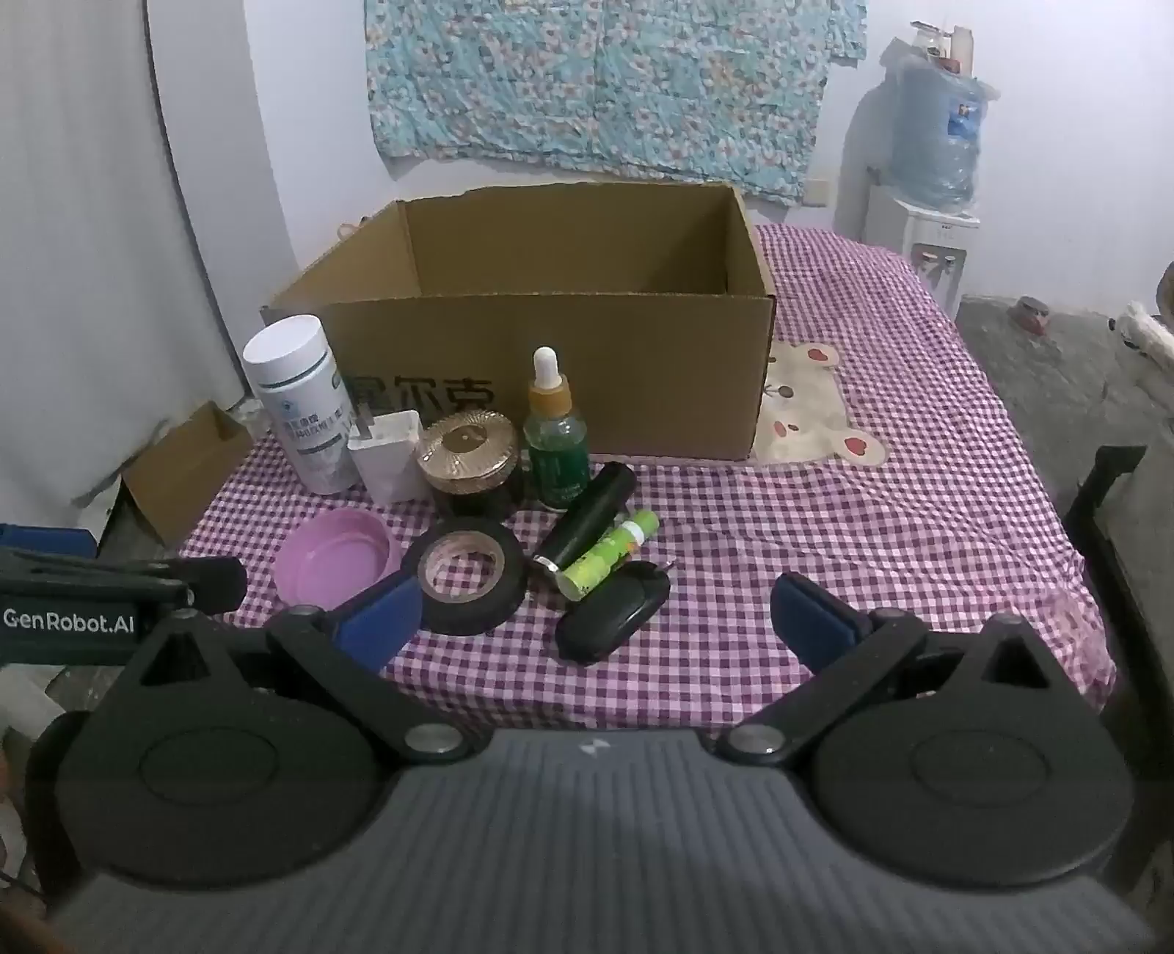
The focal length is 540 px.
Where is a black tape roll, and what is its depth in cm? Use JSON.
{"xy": [465, 577], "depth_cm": 29.1}
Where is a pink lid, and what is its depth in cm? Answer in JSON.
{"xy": [338, 561], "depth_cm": 29.1}
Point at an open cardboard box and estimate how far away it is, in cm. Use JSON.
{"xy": [660, 366], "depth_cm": 30.0}
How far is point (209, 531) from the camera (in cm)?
31.2
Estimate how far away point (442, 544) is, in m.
0.291
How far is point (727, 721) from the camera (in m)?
0.221
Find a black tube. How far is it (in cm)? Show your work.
Position in the image: (587, 525)
Edge pixels: (569, 505), (602, 534)
Apparent size = √((602 - 569)² + (534 - 505)²) = 44 px
Real size ≈ 2.5 cm
Distance from the camera = focal length × real size / apparent size = 540 × 2.5 / 44 = 30.7 cm
